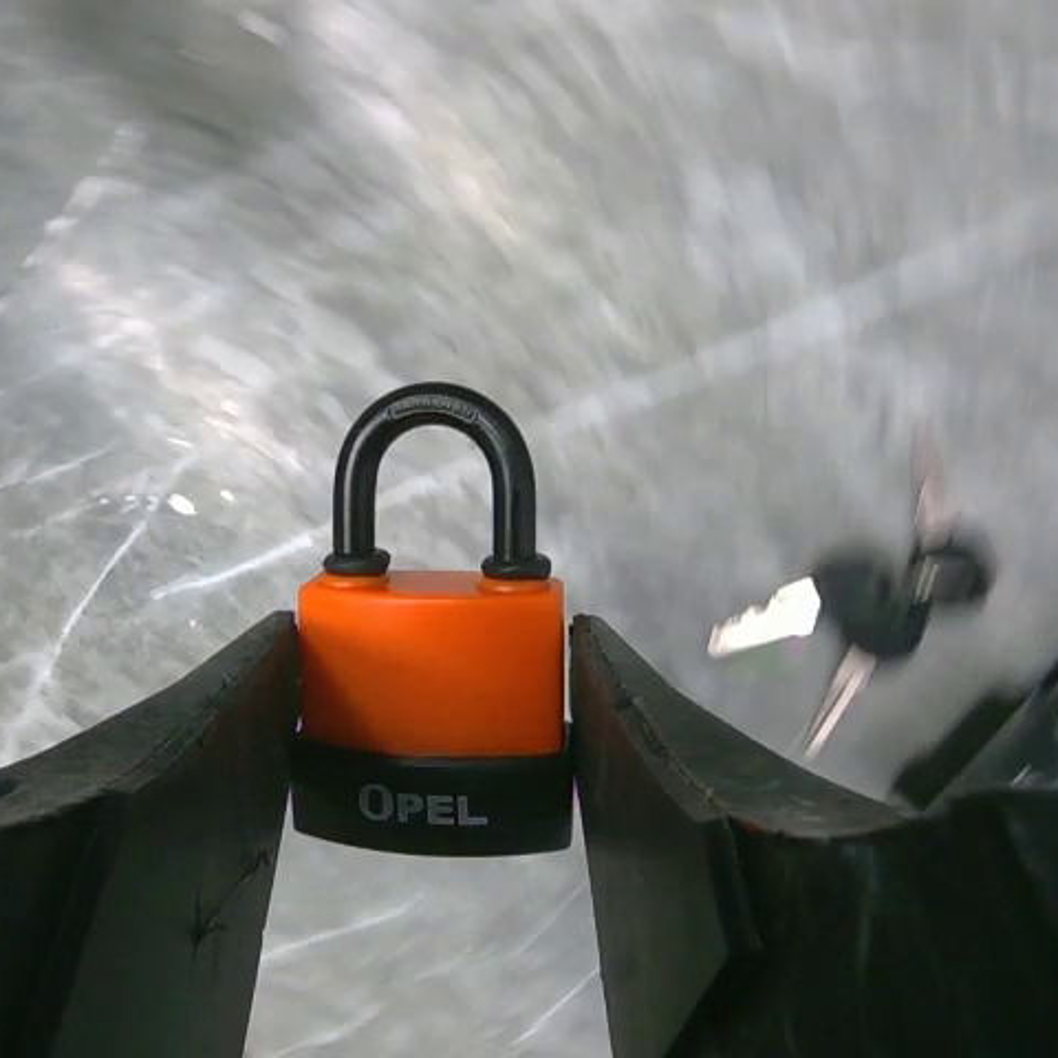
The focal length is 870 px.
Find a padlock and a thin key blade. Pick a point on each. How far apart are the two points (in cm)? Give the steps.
Padlock: at (433, 732), depth ≈ 12.9 cm
Thin key blade: at (790, 616), depth ≈ 25.8 cm
Gap in the image plane ≈ 10.2 cm
Depth gap = 25.8 - 12.9 = 12.9 cm
Total distance = √(gap in the image plane² + depth gap²) = √(10.2² + 12.9²) = 16.4 cm
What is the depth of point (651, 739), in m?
0.090
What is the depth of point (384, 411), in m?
0.134
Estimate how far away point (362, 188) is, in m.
0.252
